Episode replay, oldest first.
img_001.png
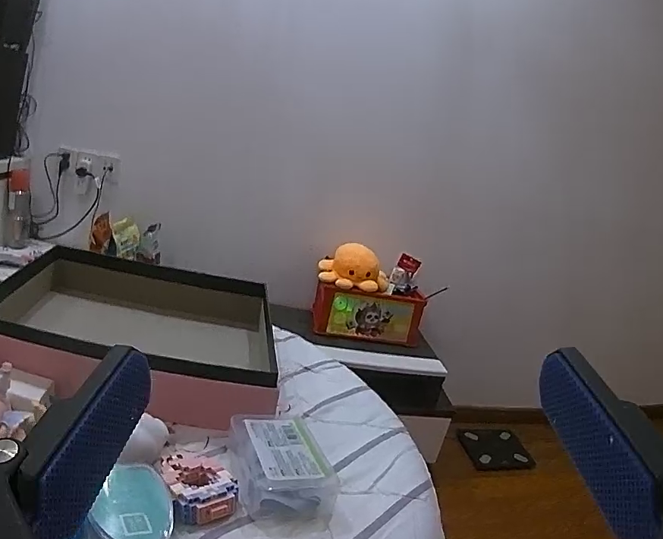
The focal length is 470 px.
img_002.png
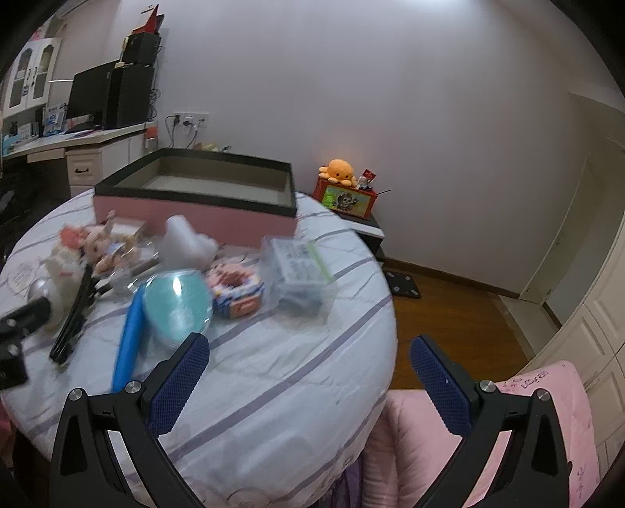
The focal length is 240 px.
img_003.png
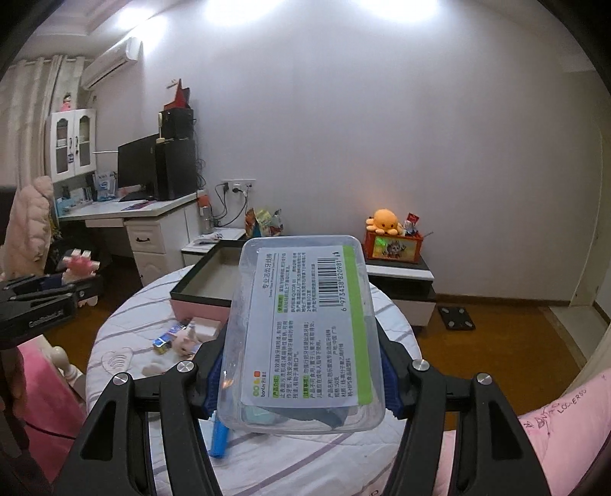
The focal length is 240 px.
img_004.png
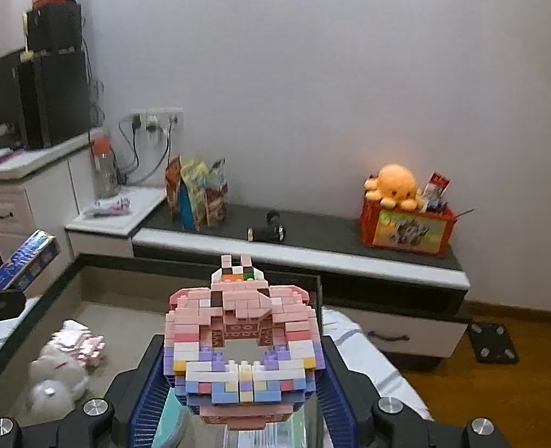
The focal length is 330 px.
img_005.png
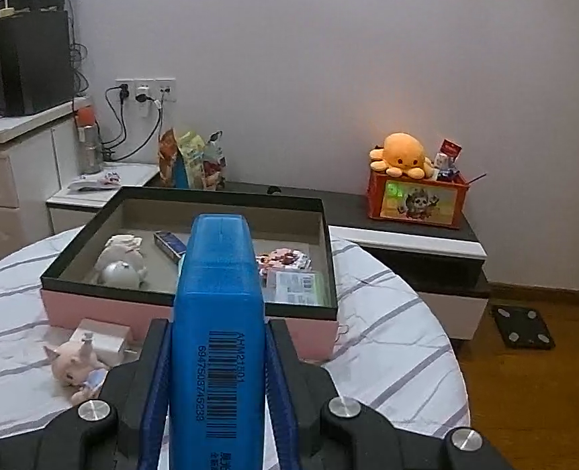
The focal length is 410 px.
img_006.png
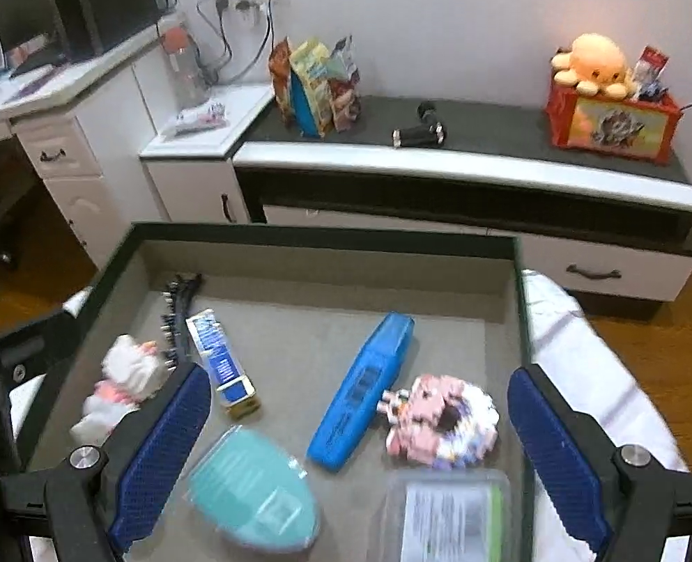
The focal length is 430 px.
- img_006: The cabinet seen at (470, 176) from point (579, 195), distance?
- 0.8 ft
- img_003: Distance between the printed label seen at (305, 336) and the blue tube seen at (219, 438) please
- 0.6 ft
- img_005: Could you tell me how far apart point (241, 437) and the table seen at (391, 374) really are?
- 0.9 ft
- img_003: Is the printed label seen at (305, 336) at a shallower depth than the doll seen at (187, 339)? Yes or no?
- yes
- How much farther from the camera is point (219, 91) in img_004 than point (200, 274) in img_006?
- 2.8 ft
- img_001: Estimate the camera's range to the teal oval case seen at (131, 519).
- 0.7 ft
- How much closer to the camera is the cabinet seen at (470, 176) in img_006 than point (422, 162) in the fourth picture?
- 1.0 ft
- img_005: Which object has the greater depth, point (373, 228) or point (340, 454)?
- point (373, 228)
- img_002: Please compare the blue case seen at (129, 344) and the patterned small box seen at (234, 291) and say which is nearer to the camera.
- the blue case
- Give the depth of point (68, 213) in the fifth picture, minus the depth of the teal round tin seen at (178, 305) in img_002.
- 3.6 ft
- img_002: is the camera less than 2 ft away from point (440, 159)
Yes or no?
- no
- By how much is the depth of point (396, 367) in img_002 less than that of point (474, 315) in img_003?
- 1.2 ft
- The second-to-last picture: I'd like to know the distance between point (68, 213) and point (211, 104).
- 2.1 ft
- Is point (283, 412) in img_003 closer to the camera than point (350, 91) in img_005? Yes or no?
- yes
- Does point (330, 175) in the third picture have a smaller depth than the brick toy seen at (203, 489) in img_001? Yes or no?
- no
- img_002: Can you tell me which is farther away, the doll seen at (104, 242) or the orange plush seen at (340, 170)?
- the orange plush
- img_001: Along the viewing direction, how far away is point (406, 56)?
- 4.7 ft
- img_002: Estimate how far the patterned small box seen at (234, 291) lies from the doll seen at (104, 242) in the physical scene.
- 0.5 ft
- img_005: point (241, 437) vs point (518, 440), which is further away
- point (518, 440)
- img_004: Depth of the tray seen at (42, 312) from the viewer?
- 0.9 ft
